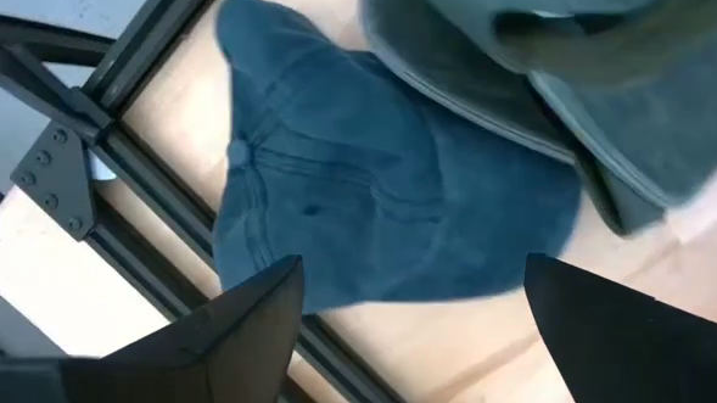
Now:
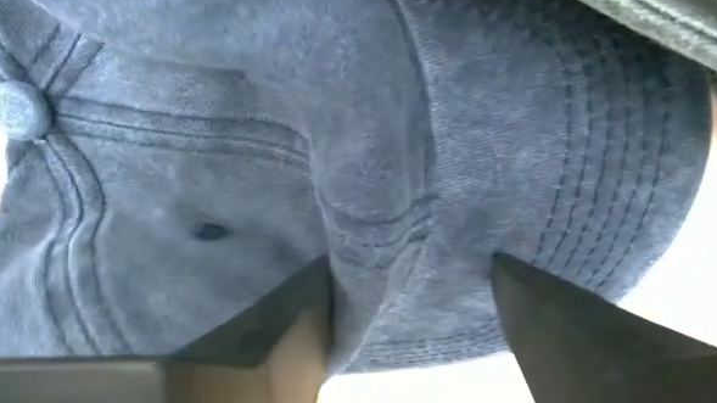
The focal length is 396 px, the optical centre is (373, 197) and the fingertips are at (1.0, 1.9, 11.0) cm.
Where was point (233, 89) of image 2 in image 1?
[338, 151]
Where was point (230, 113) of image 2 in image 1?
[335, 161]
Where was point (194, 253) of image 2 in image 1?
[305, 221]
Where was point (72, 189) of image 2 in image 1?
[255, 188]
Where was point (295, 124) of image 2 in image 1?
[366, 166]
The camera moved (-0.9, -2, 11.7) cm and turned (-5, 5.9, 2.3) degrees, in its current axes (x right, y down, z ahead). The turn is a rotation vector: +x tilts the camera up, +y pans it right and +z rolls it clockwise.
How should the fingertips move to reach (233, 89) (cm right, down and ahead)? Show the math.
Match in image 1: (338, 151)
Lens distortion: small
Without the rotation = (338, 151) rotated by (5, -5.9, -2.3) degrees = (293, 117)
Disparity in x = 293 - 233 = 60 px
Pixels from centre = 293 - 373 = -80 px
Depth = (focal length * move right - pixels from centre * move ahead) / disparity = (396 * (-0.9) - (-80) * 11.7) / 60 = (-356.4 - (-936)) / 60 = 579.6 / 60 = 9.7 cm
Right of the camera = (x - centre x) * depth / focal length = (233 - 373) * 9.7 / 396 = -3.4 cm
Down from the camera = (y - centre y) * depth / focal length = (89 - 197) * 9.7 / 396 = -2.6 cm
From the fingertips = (right, down, depth) - fingertips = (-3.4, -2.6, 9.7) - (1.0, 1.9, 11.0) = (-4.4, -4.5, -1.3) cm
Would the fingertips close on that exact spot? no
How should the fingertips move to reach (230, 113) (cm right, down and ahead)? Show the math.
Match in image 1: (335, 161)
Lens distortion: small
Without the rotation = (335, 161) rotated by (5, -5.9, -2.3) degrees = (290, 127)
Disparity in x = 290 - 230 = 60 px
Pixels from centre = 290 - 373 = -83 px
Depth = (focal length * move right - pixels from centre * move ahead) / disparity = (396 * (-0.9) - (-83) * 11.7) / 60 = (-356.4 - (-971.1)) / 60 = 614.7 / 60 = 10.2 cm
Right of the camera = (x - centre x) * depth / focal length = (230 - 373) * 10.2 / 396 = -3.7 cm
Down from the camera = (y - centre y) * depth / focal length = (113 - 197) * 10.2 / 396 = -2.2 cm
From the fingertips = (right, down, depth) - fingertips = (-3.7, -2.2, 10.2) - (1.0, 1.9, 11.0) = (-4.7, -4.1, -0.8) cm
Would the fingertips close on that exact spot? no
